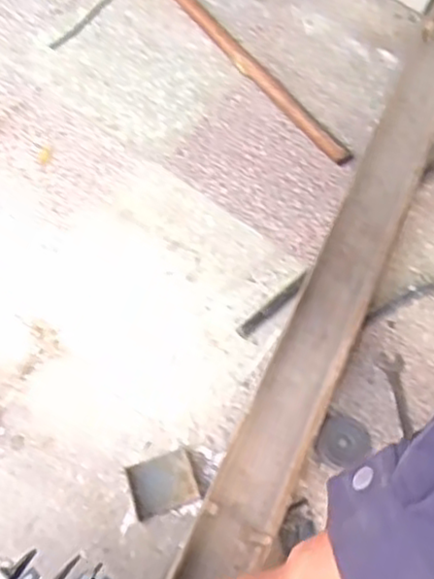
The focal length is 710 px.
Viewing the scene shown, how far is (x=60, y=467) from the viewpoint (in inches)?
45.96

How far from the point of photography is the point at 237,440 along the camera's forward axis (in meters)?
1.16

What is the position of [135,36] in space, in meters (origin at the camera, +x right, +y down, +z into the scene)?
(-0.183, -0.565, 1.544)

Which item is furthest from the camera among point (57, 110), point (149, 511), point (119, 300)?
point (57, 110)

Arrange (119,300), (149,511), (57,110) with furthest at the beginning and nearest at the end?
(57,110) > (119,300) > (149,511)

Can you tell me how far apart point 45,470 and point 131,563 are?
0.20 m

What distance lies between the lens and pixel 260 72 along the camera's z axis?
4.997ft

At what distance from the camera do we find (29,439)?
46.33 inches

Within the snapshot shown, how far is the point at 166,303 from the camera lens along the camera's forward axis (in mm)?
1282

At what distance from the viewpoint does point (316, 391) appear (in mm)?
1239

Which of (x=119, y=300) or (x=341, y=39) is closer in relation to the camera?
(x=119, y=300)

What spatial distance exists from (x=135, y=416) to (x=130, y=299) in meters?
0.21

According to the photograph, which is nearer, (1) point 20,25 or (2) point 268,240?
(2) point 268,240

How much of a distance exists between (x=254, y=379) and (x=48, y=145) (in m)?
0.62

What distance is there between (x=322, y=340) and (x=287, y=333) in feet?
0.21

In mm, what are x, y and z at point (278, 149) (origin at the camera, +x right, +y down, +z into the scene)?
(127, -291, 1441)

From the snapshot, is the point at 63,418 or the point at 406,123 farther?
the point at 406,123

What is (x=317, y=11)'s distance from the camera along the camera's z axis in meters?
1.61

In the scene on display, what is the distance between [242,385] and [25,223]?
0.50 m

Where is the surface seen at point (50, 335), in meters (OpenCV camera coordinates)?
(-0.289, 0.079, 1.249)

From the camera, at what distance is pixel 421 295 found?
1.33 m

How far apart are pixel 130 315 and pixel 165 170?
1.018 feet

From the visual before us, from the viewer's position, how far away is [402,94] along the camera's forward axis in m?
1.51
